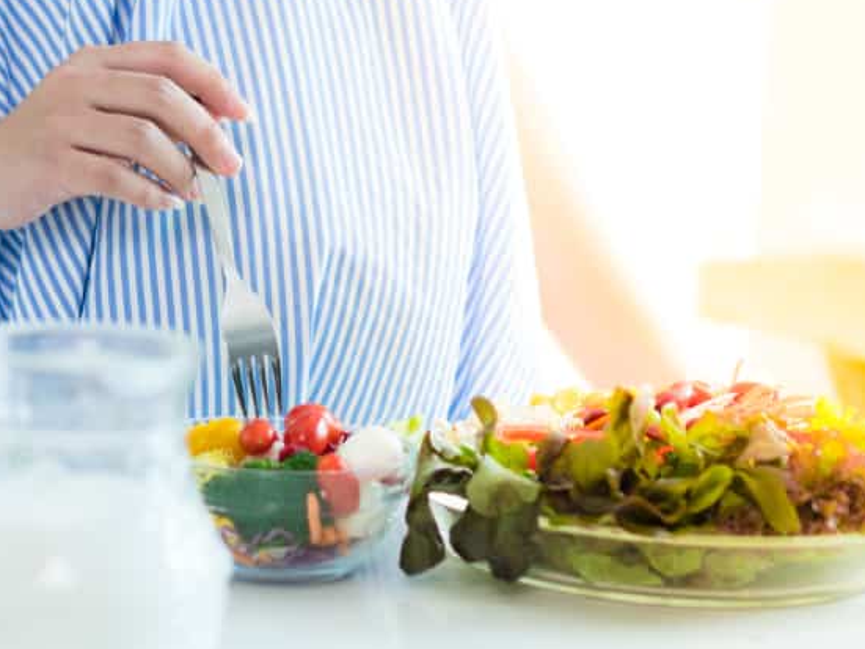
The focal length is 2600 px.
Q: What's the actual width across the fork?
A: 0.027 m
Q: At what distance from the camera does the salad in glass bowl @ (683, 495) appear?
A: 1.146 m
Q: how far away is the glass salad plate from the camera in this shot
A: 1.154 m
